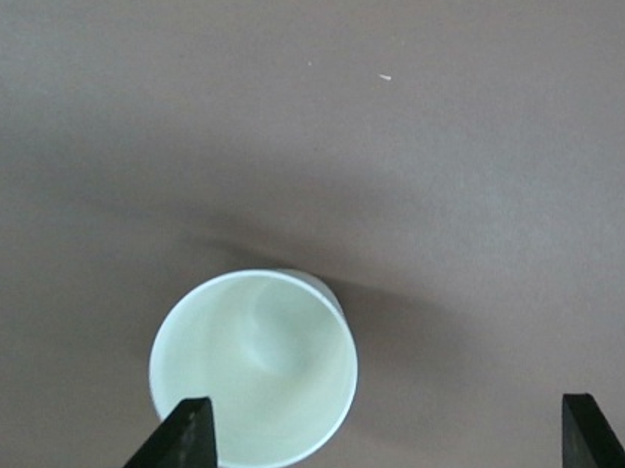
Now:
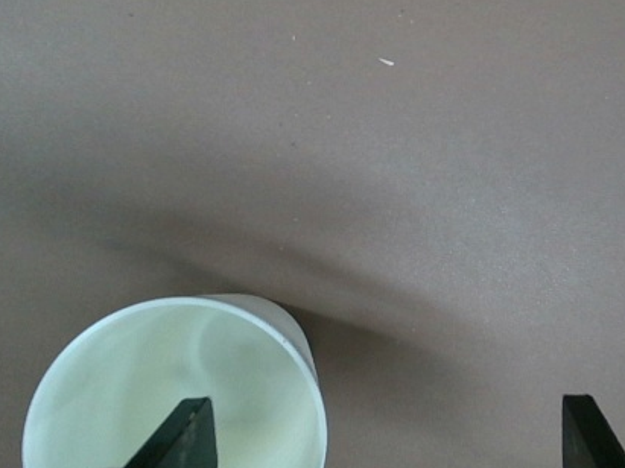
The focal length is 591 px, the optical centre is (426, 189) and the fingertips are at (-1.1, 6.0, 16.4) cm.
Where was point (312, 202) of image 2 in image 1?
[334, 194]
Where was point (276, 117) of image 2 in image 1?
[299, 128]
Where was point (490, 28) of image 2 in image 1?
[469, 41]
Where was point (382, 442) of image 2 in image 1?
[402, 377]
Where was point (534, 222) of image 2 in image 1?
[513, 198]
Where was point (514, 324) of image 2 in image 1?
[502, 280]
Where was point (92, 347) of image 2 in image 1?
[184, 312]
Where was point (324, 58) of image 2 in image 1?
[335, 77]
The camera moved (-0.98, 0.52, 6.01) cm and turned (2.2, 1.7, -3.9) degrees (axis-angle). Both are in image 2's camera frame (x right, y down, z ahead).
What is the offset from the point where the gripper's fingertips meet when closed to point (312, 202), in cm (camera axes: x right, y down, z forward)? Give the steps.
Same point in image 1: (334, 194)
Lens distortion: small
Corrected for the turn = (334, 194) rotated by (-2.2, -1.7, 3.9) degrees = (315, 210)
Shift in y = 210 - 202 = 8 px, too small to triangulate
Depth by eye ≈ 23.9 cm
Right of the camera = (x - centre x) · depth / focal length = (312 - 426) · 23.9 / 591 = -4.6 cm
Down from the camera = (y - centre y) · depth / focal length = (202 - 189) · 23.9 / 591 = 0.5 cm
From the fingertips = (right, down, depth) - fingertips = (-4.6, 0.5, 23.9) - (-1.1, 6.0, 16.4) = (-3.5, -5.5, 7.5) cm
Between the fingers? no
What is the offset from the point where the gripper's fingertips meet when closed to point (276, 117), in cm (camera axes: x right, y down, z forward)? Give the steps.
Same point in image 1: (299, 128)
Lens distortion: small
Corrected for the turn = (299, 128) rotated by (-2.2, -1.7, 3.9) degrees = (285, 141)
Shift in y = 141 - 117 = 24 px
Pixels from centre = 141 - 189 = -48 px
Depth = (focal length · move down - pixels from centre · move ahead) / shift = (591 · 0.52 - (-48) · 6.01) / 24 = (307.32 - (-288.48)) / 24 = 595.8 / 24 = 24.8 cm
Right of the camera = (x - centre x) · depth / focal length = (276 - 426) · 24.8 / 591 = -6.3 cm
Down from the camera = (y - centre y) · depth / focal length = (117 - 189) · 24.8 / 591 = -3.0 cm
From the fingertips = (right, down, depth) - fingertips = (-6.3, -3.0, 24.8) - (-1.1, 6.0, 16.4) = (-5.2, -9.0, 8.4) cm
Between the fingers? no
